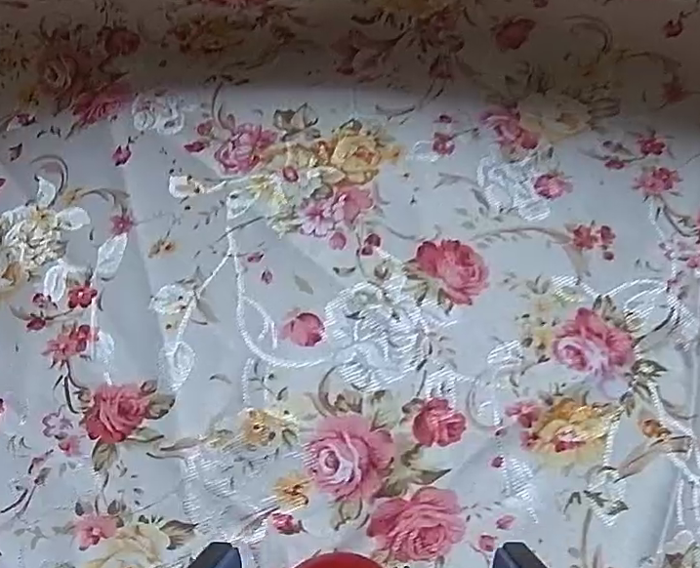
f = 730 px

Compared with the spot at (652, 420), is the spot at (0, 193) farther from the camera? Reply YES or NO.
YES
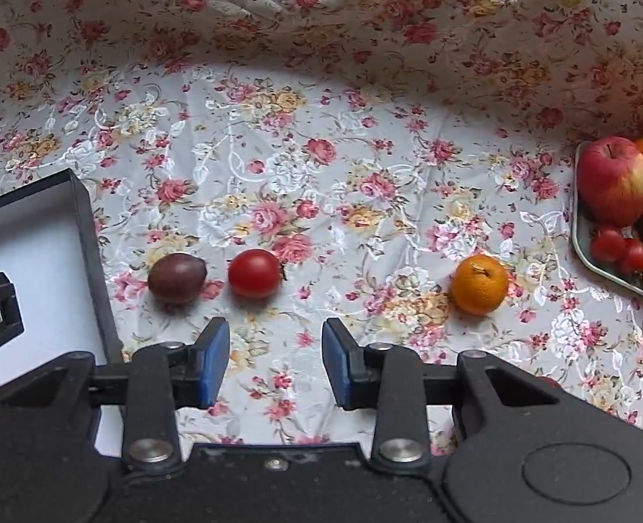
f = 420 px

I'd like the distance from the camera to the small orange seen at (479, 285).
28.1 centimeters
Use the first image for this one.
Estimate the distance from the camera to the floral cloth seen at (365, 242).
26.0 centimeters
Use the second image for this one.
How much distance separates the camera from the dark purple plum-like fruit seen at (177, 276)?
27.1 centimeters
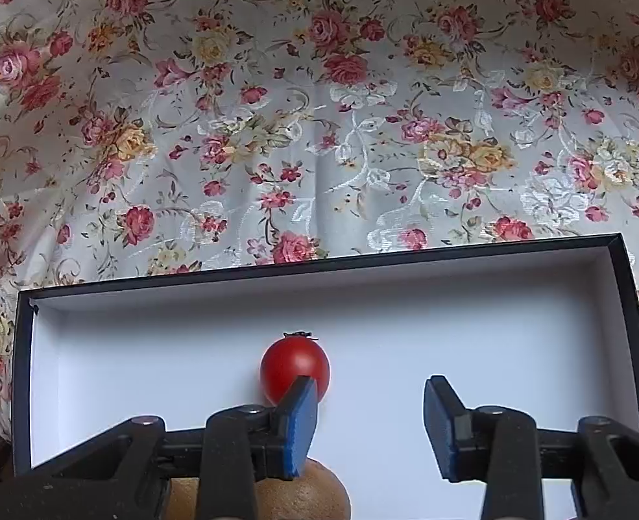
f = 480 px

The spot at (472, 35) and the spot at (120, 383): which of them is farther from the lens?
The spot at (472, 35)
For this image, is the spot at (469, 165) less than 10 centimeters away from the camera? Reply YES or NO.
NO
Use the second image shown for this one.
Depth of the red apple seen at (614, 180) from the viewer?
29.0 centimeters
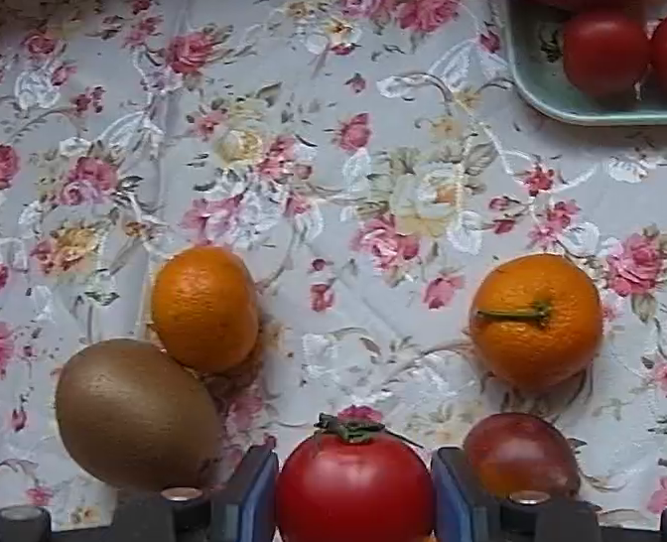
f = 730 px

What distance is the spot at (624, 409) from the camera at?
23.0 centimeters
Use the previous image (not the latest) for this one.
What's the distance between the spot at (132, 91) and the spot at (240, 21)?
9.1 centimeters
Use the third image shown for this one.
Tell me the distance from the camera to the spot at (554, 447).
8.6 centimeters
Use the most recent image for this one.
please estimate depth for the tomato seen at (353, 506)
11.9 centimeters
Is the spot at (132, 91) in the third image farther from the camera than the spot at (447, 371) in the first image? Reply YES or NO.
YES
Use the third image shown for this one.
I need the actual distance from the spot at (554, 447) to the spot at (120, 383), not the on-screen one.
23.4 centimeters
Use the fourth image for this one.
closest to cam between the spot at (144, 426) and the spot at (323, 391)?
The spot at (144, 426)
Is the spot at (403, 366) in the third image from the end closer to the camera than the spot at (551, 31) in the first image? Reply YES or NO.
YES
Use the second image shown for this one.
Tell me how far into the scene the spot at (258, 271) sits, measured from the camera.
27.8 centimeters
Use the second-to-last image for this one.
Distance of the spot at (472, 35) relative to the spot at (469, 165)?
10.5 centimeters
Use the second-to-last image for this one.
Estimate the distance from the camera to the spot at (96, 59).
28.2 centimeters
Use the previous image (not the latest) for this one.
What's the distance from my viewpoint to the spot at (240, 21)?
29.8 centimeters
